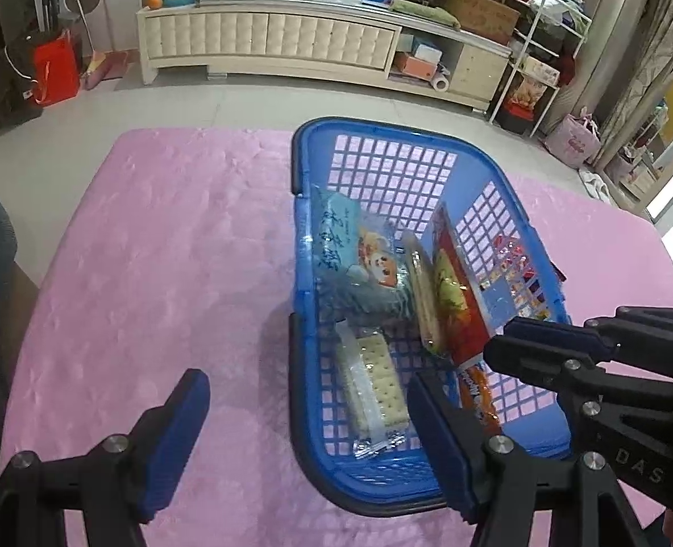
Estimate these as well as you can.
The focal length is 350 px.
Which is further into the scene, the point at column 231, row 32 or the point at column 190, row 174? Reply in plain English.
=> Of the point at column 231, row 32 and the point at column 190, row 174, the more remote from the camera is the point at column 231, row 32.
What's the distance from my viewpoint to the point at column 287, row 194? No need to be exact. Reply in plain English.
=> The depth of the point at column 287, row 194 is 38 cm.
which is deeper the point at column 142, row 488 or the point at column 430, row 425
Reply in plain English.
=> As for the point at column 142, row 488 and the point at column 430, row 425, the farther away is the point at column 430, row 425.
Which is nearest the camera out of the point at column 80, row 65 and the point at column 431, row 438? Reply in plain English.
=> Looking at the point at column 80, row 65 and the point at column 431, row 438, the camera sits closer to the point at column 431, row 438.
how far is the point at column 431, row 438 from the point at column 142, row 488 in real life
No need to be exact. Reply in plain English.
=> The distance separating the point at column 142, row 488 and the point at column 431, row 438 is roughly 8 cm.
